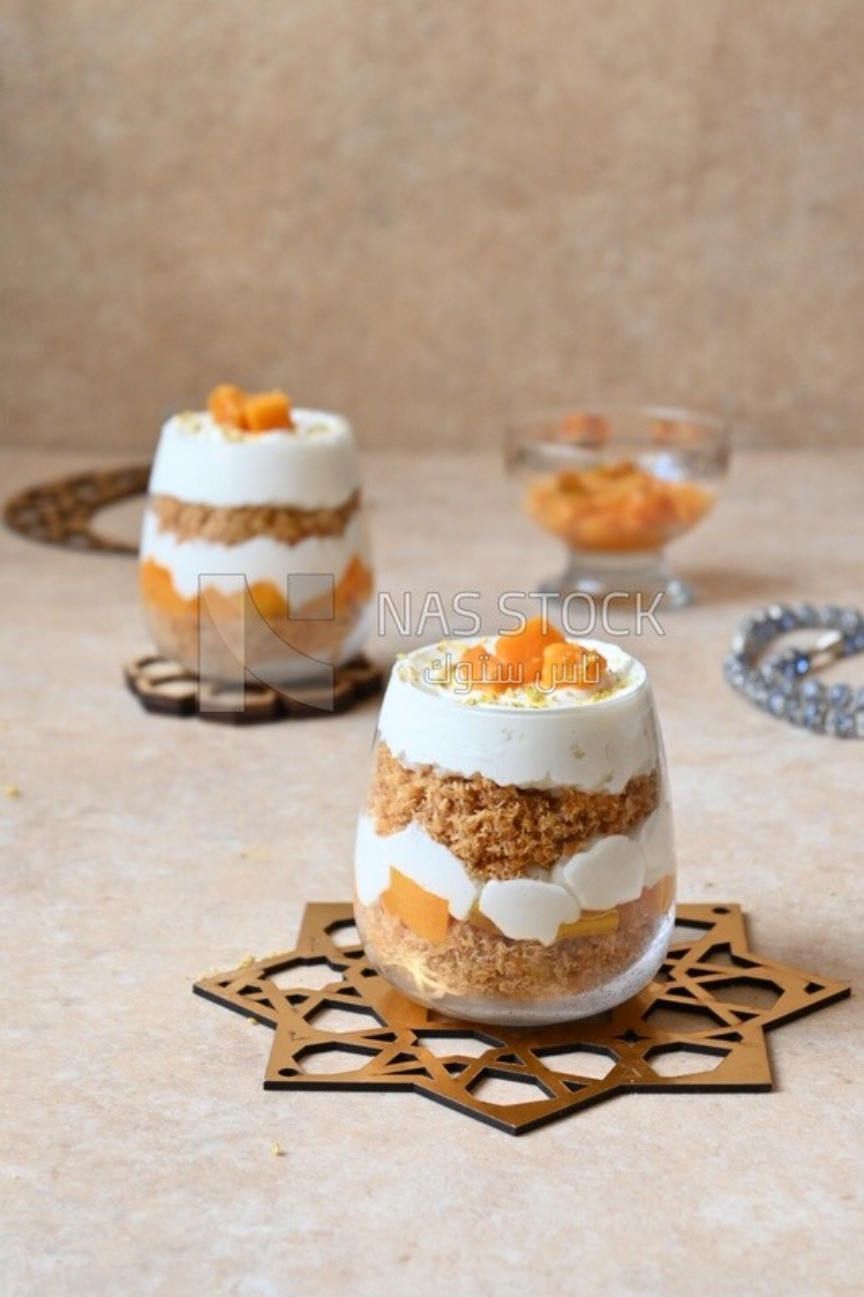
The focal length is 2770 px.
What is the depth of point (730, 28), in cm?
155.6
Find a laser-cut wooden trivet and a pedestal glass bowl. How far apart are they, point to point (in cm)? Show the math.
Laser-cut wooden trivet: pixel (563, 1083), depth ~ 69.7 cm
Pedestal glass bowl: pixel (618, 492), depth ~ 118.2 cm
Difference in the image plane ~ 18.2 cm
Depth difference = 118.2 - 69.7 = 48.5 cm
Distance = sqrt(difference in the image plane**2 + depth difference**2) = sqrt(18.2**2 + 48.5**2) = 51.8 cm
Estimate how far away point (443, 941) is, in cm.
70.3
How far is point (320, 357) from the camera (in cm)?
163.3
